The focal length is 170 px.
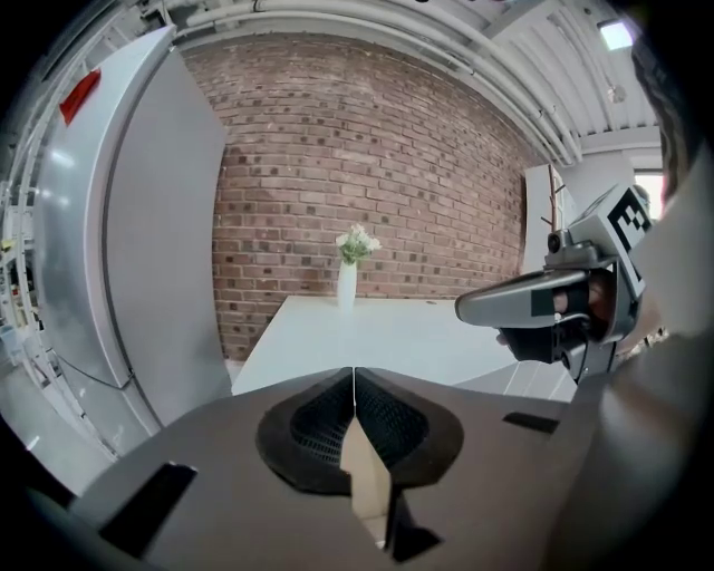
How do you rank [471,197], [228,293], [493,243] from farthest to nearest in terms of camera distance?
1. [493,243]
2. [471,197]
3. [228,293]

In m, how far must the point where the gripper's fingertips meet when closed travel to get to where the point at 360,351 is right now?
0.291

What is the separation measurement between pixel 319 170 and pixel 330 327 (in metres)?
0.700

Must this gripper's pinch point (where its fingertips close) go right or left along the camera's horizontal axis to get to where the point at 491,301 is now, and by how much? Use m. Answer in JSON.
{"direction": "right", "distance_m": 0.101}

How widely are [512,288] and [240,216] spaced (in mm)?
906

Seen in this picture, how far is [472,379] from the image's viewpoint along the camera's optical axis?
0.960 feet

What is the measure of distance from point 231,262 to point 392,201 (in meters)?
0.841

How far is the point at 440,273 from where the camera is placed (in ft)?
3.127

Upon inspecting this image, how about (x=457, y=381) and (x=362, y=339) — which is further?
(x=362, y=339)

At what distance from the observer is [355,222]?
2.554ft

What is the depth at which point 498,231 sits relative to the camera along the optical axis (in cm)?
102.0

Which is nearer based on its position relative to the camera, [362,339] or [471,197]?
[362,339]

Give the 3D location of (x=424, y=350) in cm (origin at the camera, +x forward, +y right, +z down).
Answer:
(40.1, 17.6, 16.8)

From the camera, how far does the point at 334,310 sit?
0.642 metres

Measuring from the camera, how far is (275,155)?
0.624m

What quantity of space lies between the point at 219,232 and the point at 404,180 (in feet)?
3.137

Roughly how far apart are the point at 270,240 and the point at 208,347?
0.556m

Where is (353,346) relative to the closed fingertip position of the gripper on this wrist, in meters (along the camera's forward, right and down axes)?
(0.295, -0.015, 0.098)

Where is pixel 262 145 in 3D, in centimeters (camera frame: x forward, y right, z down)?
(59.7, -44.0, -66.3)

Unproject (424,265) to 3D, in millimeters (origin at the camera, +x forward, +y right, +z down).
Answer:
(916, 390, -112)

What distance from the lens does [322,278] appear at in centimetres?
79.9

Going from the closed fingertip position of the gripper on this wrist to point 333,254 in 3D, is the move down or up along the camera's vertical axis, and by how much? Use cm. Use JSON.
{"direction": "up", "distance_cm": 20.0}

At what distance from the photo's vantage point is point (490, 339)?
460 millimetres

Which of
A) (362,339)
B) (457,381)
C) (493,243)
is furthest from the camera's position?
(493,243)

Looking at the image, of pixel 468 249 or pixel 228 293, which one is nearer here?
pixel 228 293

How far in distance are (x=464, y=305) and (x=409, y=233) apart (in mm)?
805

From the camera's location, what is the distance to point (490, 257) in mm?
1040
